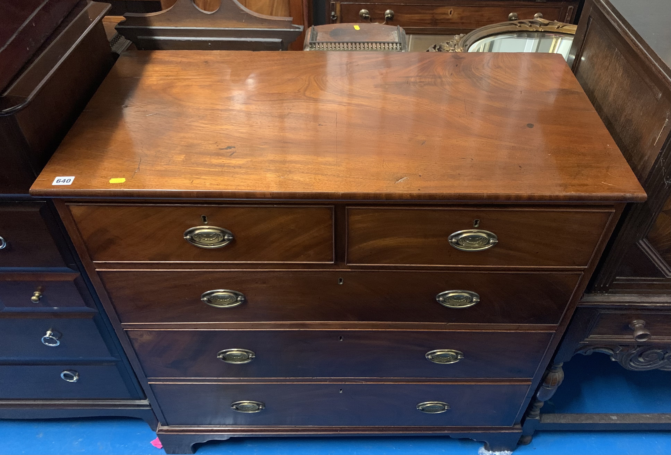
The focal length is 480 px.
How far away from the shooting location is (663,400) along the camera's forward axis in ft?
5.23

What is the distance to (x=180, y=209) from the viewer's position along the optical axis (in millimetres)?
899

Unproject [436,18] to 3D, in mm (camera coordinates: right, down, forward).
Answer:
(450, -929, 2146)

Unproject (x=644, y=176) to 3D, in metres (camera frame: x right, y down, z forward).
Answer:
(0.60, -0.10, 0.94)

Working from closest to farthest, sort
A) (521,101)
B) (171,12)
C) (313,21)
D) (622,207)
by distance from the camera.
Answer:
(622,207)
(521,101)
(171,12)
(313,21)

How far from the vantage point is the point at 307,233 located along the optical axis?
94cm

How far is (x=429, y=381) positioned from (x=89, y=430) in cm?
108

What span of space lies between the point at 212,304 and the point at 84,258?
0.28 meters

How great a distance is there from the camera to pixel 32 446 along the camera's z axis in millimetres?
1479

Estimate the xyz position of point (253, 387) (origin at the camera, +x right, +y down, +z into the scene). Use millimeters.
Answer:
(-217, 425, 1286)

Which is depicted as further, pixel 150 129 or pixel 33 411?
pixel 33 411

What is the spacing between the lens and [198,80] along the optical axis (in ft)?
3.70

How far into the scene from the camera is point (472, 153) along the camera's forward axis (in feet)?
3.07

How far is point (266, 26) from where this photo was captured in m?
1.30

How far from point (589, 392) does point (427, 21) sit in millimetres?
1629

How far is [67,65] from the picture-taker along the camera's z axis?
1.00 metres

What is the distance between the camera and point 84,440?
1496 mm

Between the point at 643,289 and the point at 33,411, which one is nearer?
the point at 643,289

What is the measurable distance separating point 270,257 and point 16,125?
51 cm

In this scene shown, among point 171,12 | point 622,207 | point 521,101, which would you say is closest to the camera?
point 622,207

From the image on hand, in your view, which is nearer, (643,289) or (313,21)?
(643,289)

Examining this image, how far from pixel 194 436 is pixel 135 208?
2.74 feet

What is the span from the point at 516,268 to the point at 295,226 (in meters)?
0.46
